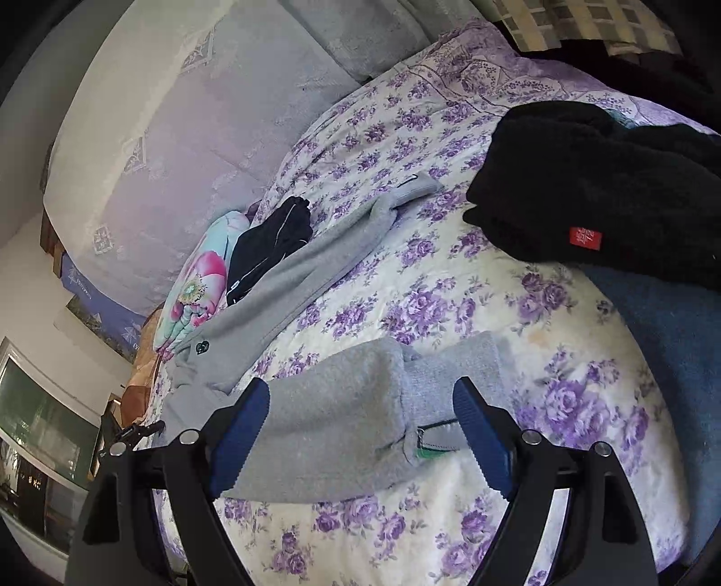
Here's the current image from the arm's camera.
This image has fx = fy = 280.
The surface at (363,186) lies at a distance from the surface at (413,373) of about 45.2 centimeters.
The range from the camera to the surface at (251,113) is 63.3 centimeters.
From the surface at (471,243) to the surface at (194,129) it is 92.4 centimeters.
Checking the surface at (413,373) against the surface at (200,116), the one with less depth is the surface at (413,373).
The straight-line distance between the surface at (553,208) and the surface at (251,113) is 84.5 centimeters.
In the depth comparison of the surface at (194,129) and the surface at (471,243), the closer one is the surface at (471,243).
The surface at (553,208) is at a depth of 14.1 centimeters.
